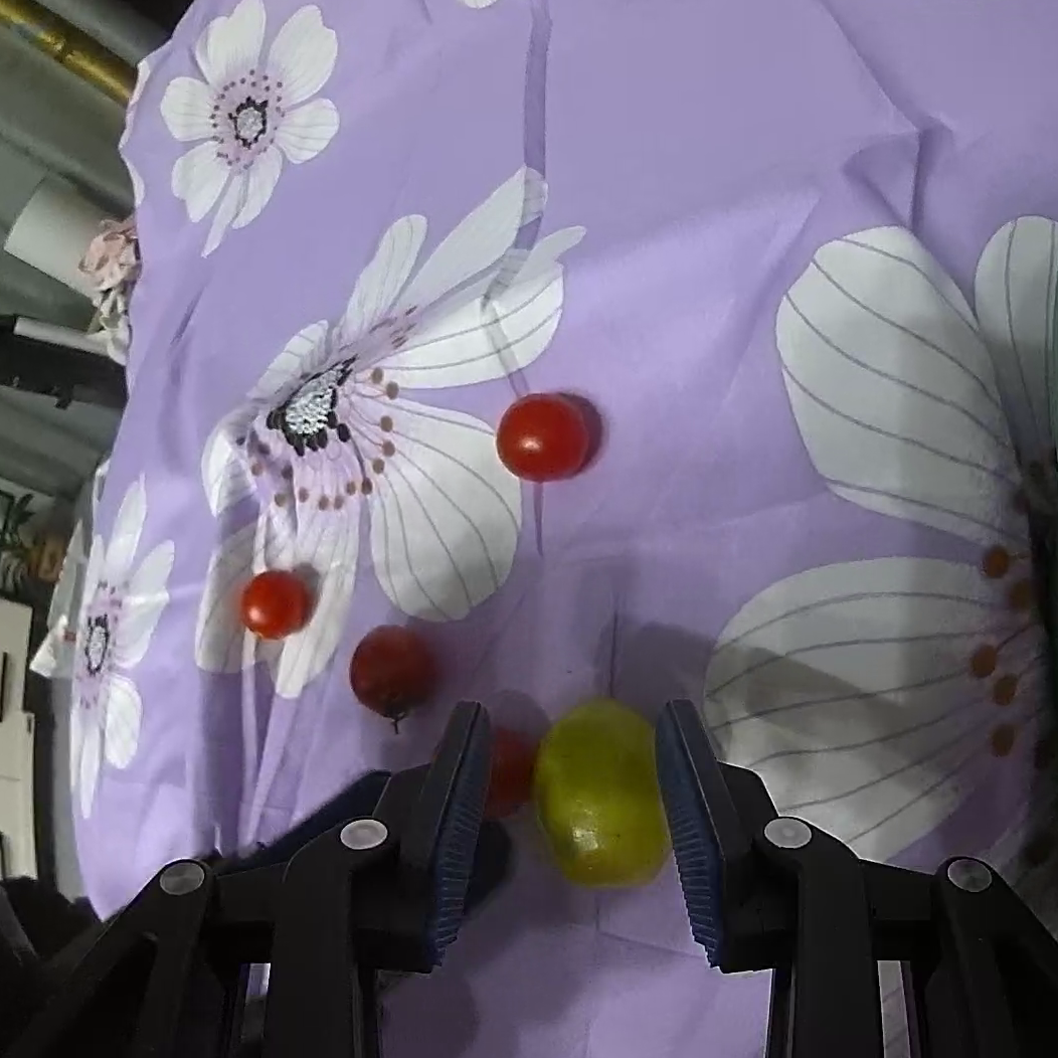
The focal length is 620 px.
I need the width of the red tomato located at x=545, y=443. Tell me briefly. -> For the red tomato located at x=545, y=443, the width is 1.1 inches.
